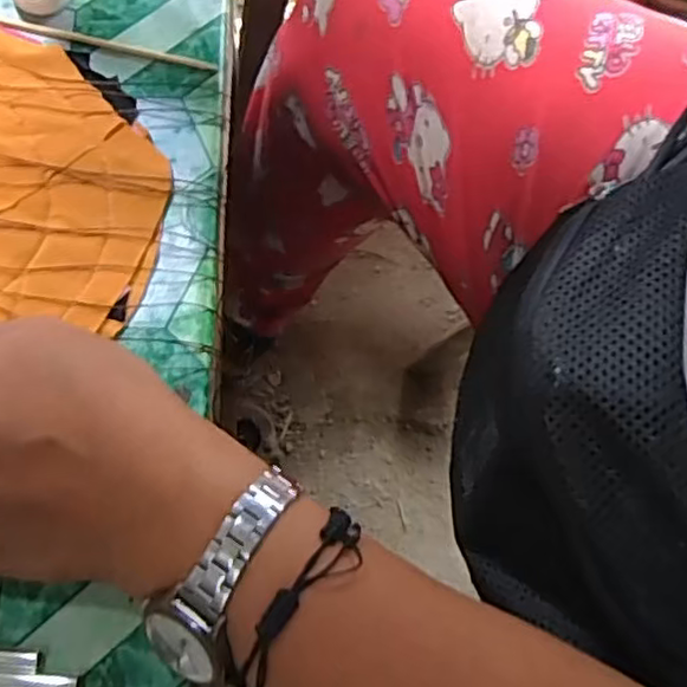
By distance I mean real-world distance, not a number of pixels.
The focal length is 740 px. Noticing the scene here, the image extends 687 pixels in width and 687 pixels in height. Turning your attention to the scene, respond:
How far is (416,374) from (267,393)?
0.186m

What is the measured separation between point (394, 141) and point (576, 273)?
0.182 m

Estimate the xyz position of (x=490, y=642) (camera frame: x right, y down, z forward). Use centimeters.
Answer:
(4.1, 8.7, 22.6)

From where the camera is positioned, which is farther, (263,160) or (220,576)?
(263,160)

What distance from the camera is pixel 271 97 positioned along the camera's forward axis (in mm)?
532

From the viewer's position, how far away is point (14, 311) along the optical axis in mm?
275

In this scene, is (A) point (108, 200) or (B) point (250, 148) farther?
(B) point (250, 148)

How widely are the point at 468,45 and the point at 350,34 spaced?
2.89 inches

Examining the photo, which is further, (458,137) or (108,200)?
(458,137)

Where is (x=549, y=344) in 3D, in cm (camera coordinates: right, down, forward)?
(7.8, 0.0, 30.4)

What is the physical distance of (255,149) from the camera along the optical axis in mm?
588

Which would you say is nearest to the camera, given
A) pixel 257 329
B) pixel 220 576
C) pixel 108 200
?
pixel 220 576

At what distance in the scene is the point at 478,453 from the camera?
36.5 centimetres

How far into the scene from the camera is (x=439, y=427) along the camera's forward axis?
91.7 centimetres

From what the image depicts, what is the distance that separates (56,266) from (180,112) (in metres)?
0.089

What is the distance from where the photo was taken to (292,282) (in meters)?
0.710

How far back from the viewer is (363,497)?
2.913 ft

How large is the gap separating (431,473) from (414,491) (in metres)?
0.029

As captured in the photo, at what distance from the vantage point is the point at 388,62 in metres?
0.440

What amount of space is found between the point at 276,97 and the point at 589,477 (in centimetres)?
35.2

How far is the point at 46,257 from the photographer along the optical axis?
28.3cm

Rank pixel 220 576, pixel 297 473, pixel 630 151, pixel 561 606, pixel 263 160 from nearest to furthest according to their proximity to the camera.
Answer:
pixel 220 576 → pixel 561 606 → pixel 630 151 → pixel 263 160 → pixel 297 473

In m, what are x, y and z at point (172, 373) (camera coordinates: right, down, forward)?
(-0.067, 0.011, 0.281)
